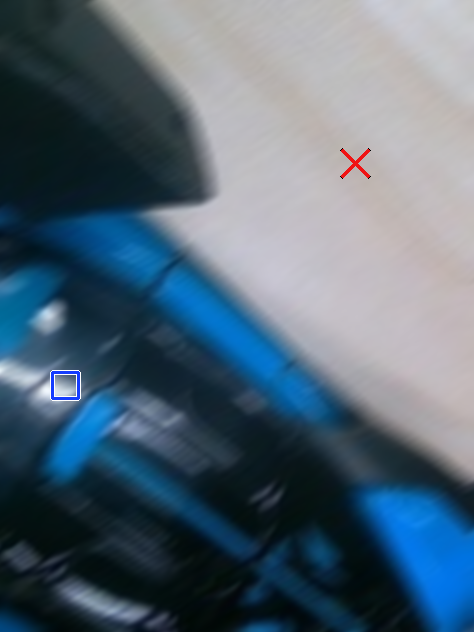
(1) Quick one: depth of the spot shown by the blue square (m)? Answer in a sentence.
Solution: The depth of the spot shown by the blue square is 0.100 m.
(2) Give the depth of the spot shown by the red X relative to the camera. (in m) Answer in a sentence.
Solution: The camera sees the spot shown by the red X at a depth of 0.161 m.
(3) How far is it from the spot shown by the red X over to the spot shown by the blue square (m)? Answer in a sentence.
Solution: A string stretched from the spot shown by the red X to the spot shown by the blue square would measure 0.084 m.
